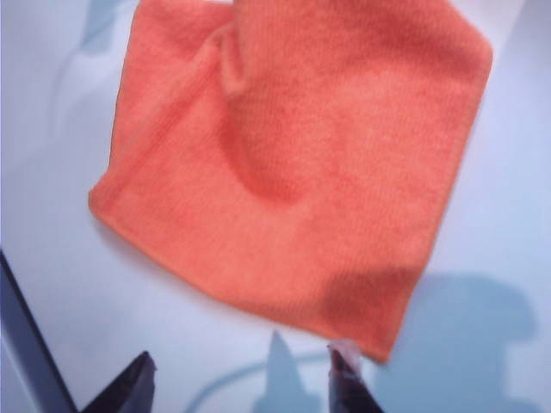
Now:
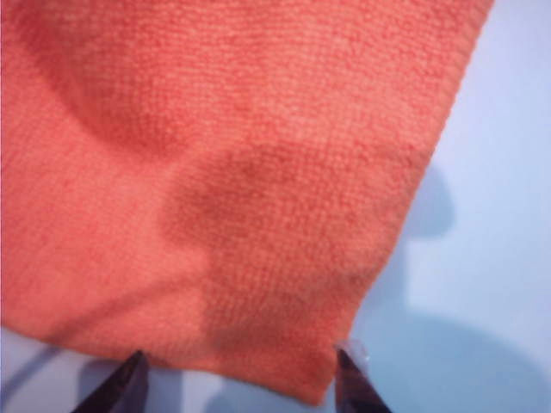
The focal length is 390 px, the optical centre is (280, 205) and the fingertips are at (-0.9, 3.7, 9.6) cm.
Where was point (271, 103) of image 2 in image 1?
[349, 169]
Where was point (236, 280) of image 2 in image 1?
[330, 264]
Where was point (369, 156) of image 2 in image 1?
[407, 194]
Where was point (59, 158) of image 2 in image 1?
[232, 204]
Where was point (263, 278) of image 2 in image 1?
[346, 263]
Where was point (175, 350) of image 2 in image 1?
[294, 307]
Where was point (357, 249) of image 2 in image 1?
[404, 251]
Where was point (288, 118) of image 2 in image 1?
[359, 176]
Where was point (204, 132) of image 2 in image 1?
[311, 187]
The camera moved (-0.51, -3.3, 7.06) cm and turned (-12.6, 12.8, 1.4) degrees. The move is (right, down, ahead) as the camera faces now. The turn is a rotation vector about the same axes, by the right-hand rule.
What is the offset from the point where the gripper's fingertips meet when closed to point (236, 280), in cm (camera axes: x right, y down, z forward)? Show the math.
Same point in image 1: (330, 264)
Lens distortion: small
Corrected for the turn = (330, 264) rotated by (12.6, -12.8, -1.4) degrees = (242, 177)
Disparity in y = 177 - 280 = -103 px
Pixels from centre = 177 - 205 = -28 px
Depth = (focal length × move down - pixels from centre × move ahead) / disparity = (390 × (-3.3) - (-28) × 7.06) / (-103) = (-1287 - (-197.68)) / (-103) = -1089.32 / (-103) = 10.6 cm
Right of the camera = (x - centre x) × depth / focal length = (236 - 280) × 10.6 / 390 = -1.2 cm
Down from the camera = (y - centre y) × depth / focal length = (280 - 205) × 10.6 / 390 = 2.0 cm
Offset = (right, down, depth) - fingertips = (-1.2, 2.0, 10.6) - (-0.9, 3.7, 9.6) = (-0.3, -1.7, 1.0) cm
Would closing now pinch that exact spot? no
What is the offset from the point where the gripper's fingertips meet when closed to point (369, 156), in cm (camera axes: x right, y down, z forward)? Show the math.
Same point in image 1: (407, 194)
Lens distortion: small
Corrected for the turn = (407, 194) rotated by (12.6, -12.8, -1.4) degrees = (317, 106)
Disparity in x = 317 - 369 = -52 px
Pixels from centre = 317 - 280 = 37 px
Depth = (focal length × move right - pixels from centre × move ahead) / disparity = (390 × (-0.51) - 37 × 7.06) / (-52) = (-198.9 - 261.22) / (-52) = -460.12 / (-52) = 8.8 cm
Right of the camera = (x - centre x) × depth / focal length = (369 - 280) × 8.8 / 390 = 2.0 cm
Down from the camera = (y - centre y) × depth / focal length = (156 - 205) × 8.8 / 390 = -1.1 cm
Offset = (right, down, depth) - fingertips = (2.0, -1.1, 8.8) - (-0.9, 3.7, 9.6) = (2.9, -4.8, -0.8) cm
Would closing now pinch that exact spot? no
